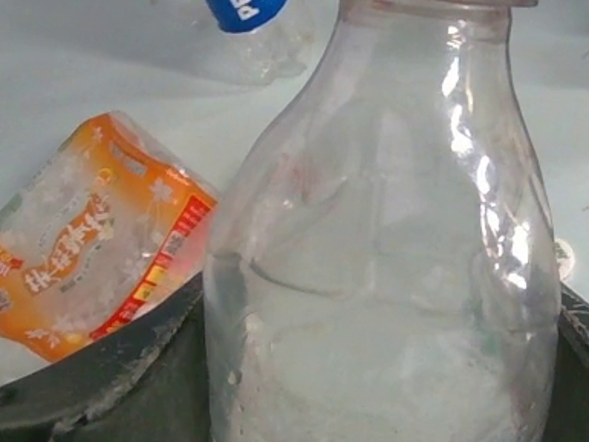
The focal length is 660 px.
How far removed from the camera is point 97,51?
56.1cm

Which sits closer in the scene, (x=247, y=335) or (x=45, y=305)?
(x=247, y=335)

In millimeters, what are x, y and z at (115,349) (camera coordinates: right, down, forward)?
(-25, 18, 100)

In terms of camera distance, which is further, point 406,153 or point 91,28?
point 91,28

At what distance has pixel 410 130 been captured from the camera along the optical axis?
0.295ft

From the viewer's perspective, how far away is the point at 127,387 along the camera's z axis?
0.284ft

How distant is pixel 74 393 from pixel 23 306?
356 mm

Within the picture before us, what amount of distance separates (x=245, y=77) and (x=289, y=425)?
0.432 m

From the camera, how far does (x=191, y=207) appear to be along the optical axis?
41.0 cm

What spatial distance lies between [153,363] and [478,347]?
4.6cm

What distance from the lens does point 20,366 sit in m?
0.438

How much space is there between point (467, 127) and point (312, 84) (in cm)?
2.4

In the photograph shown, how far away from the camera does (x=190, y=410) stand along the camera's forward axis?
112 millimetres

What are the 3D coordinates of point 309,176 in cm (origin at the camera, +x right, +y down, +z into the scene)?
(0.3, -0.6, 9.4)

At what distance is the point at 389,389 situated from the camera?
94 millimetres

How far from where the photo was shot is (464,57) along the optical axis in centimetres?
8.7

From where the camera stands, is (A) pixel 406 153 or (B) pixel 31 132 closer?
(A) pixel 406 153

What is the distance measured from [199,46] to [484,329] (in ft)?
1.559

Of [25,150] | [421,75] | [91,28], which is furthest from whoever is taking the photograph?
[91,28]

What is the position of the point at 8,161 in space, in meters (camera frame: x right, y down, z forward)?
(-0.216, -0.047, 0.540)

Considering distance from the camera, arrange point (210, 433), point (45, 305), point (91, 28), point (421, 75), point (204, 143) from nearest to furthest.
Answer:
point (421, 75) → point (210, 433) → point (45, 305) → point (204, 143) → point (91, 28)

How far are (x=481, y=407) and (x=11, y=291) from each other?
37.8 centimetres

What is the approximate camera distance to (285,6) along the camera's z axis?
0.438 metres
